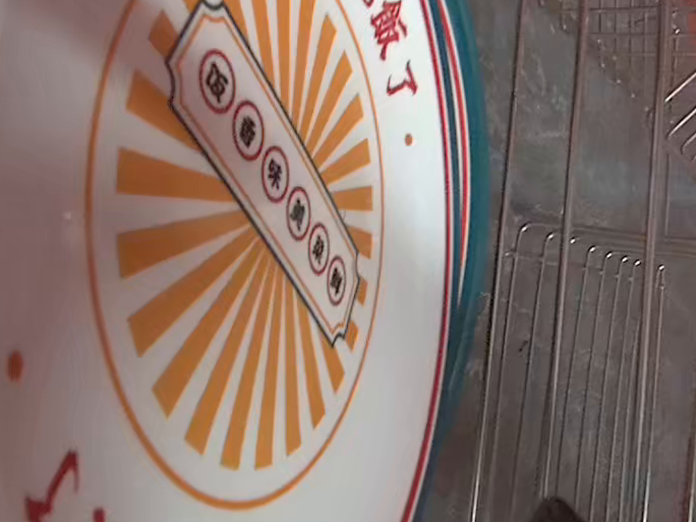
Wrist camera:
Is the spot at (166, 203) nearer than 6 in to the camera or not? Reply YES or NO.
YES
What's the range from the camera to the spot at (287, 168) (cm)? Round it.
16
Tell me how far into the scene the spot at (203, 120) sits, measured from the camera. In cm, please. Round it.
13
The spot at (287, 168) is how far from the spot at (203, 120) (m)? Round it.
0.03
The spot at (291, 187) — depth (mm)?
158
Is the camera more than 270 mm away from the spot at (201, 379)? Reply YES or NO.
NO
